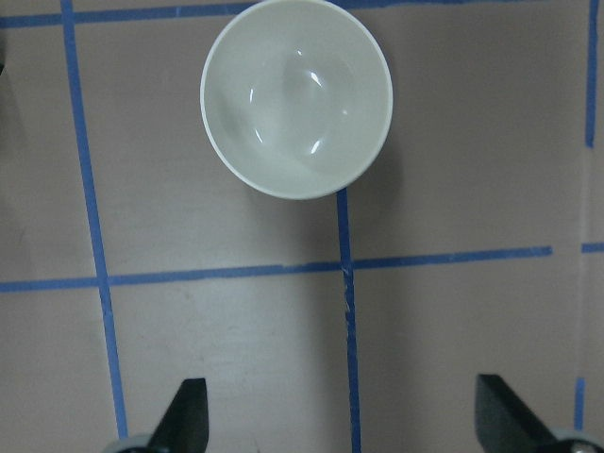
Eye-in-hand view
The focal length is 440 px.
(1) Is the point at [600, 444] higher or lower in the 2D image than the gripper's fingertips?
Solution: Lower
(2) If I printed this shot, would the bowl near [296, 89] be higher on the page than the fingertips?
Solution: Yes
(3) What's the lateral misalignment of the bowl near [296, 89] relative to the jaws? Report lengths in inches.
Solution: Left by 0.9 in
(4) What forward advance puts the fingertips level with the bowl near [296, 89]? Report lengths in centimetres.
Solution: 26.7 cm
